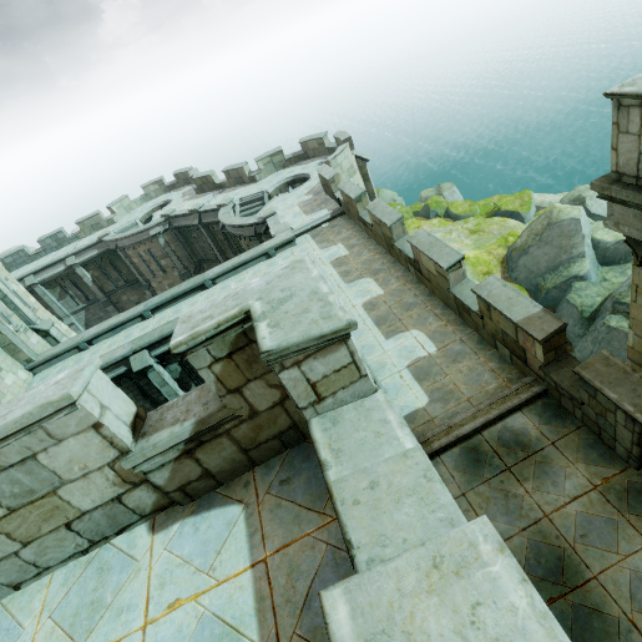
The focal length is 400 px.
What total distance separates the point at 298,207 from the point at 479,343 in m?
15.0

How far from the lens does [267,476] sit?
395cm

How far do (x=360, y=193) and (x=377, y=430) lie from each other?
15.2 meters

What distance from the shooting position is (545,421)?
8.11 meters

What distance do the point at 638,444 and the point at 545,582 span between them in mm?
2658

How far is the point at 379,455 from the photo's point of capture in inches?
108

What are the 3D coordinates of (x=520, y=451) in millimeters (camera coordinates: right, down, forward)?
(3955, 2560, 7894)

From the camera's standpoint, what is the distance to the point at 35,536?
3.84m

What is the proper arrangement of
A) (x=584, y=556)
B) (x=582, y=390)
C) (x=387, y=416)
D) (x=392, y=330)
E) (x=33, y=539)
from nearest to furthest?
(x=387, y=416) < (x=33, y=539) < (x=584, y=556) < (x=582, y=390) < (x=392, y=330)

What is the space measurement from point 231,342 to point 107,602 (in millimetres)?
2491

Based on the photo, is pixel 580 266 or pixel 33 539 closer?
pixel 33 539

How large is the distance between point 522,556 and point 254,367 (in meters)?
6.12

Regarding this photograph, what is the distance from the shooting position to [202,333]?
316 cm

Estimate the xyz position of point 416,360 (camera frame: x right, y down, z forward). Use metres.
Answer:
(2.68, 1.07, 11.02)

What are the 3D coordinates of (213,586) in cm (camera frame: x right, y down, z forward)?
(-84, 210, 338)

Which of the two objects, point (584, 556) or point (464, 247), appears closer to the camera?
point (584, 556)

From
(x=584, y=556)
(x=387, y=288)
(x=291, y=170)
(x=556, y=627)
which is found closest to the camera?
(x=556, y=627)

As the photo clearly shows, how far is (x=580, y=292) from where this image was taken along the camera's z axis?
886 inches

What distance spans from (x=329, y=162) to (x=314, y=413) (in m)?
21.6

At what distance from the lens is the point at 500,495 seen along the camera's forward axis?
748cm

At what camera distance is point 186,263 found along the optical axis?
34.2 metres

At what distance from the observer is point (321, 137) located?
27.7 meters

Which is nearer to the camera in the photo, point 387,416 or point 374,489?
point 374,489
